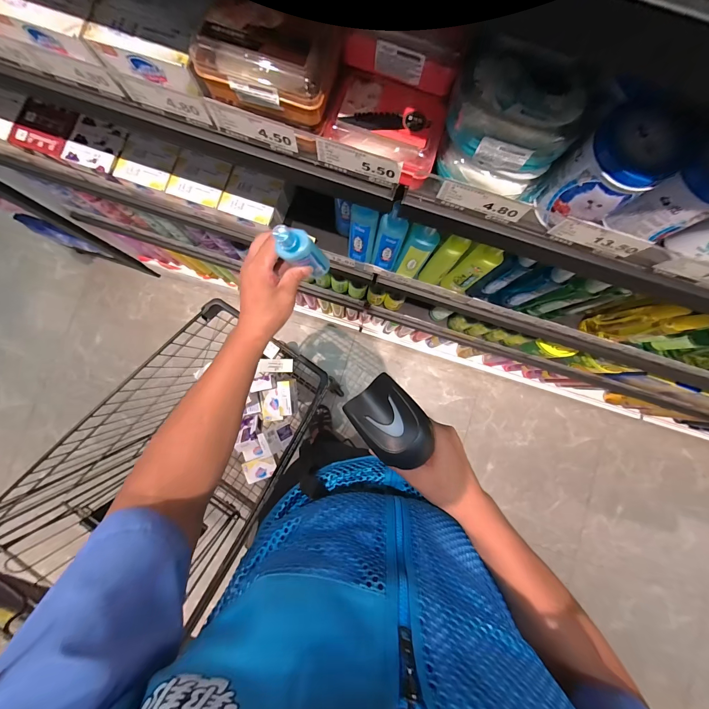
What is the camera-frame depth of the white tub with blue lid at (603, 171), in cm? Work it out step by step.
Opposite edges: (538, 221), (686, 118)
True size across the line of sight ≈ 17.2 cm
Size in pixels = sqrt((686 - 538)^2 + (221 - 118)^2) = 180 px
Focal length ≈ 310 px
Depth = focal length * true size / size in pixels = 310 * 17.2 / 180 = 29.6 cm
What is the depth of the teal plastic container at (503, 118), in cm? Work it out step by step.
Opposite edges: (540, 47), (493, 193)
True size across the line of sight ≈ 14.5 cm
Size in pixels = sqrt((540 - 493)^2 + (193 - 47)^2) = 153 px
Depth = focal length * true size / size in pixels = 310 * 14.5 / 153 = 29.4 cm
